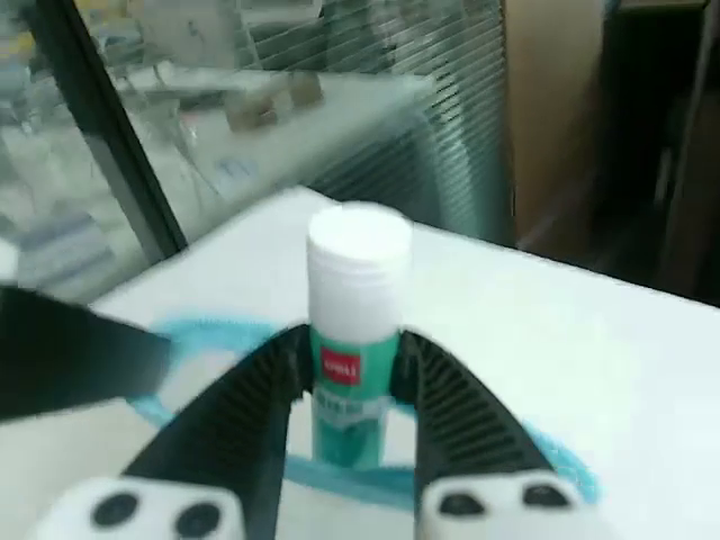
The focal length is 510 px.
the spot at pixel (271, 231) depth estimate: 654 mm
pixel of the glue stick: (358, 282)
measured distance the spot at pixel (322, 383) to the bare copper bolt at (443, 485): Bare copper bolt not found
